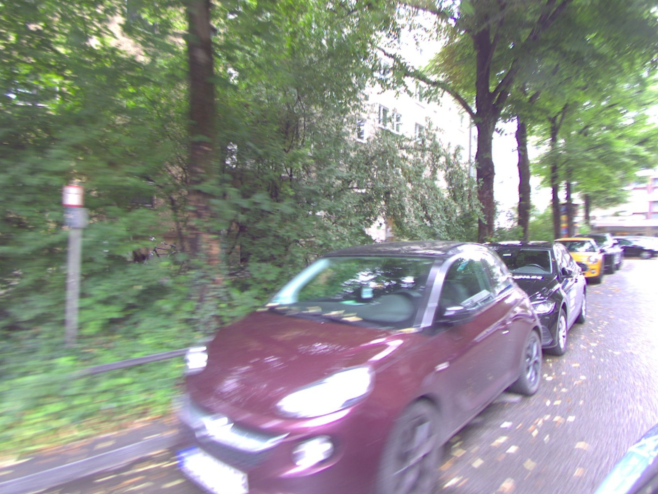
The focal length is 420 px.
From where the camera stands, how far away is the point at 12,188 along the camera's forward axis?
4380 mm

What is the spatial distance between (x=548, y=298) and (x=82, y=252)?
553 centimetres

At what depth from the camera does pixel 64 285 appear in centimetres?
482

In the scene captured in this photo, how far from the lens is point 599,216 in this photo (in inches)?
1980

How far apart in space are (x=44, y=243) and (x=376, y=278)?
3582mm

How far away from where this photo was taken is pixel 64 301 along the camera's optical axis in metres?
4.81

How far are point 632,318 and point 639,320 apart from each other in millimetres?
212

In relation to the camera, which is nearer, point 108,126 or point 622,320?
point 108,126

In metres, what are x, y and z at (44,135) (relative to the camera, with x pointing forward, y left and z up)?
(5.29, 3.75, 1.42)

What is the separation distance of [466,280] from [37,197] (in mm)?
4511

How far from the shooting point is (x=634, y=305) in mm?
9037

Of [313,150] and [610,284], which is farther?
[610,284]

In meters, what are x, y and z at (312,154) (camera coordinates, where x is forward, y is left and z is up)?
(8.12, 0.33, 1.73)

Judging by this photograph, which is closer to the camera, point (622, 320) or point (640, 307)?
point (622, 320)

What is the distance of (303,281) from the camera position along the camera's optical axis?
3.72m

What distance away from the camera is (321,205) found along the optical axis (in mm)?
7770

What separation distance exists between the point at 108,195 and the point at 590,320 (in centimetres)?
815

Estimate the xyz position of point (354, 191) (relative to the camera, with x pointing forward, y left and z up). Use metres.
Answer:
(9.89, -0.58, 1.27)

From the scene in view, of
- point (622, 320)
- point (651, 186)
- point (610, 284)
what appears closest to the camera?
point (622, 320)

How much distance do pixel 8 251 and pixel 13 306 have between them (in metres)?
1.42

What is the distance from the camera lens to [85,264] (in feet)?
15.5

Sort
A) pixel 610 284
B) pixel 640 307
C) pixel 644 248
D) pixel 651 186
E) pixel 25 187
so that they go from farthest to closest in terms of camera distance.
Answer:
pixel 651 186, pixel 644 248, pixel 610 284, pixel 640 307, pixel 25 187

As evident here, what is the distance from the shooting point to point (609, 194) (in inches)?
1616
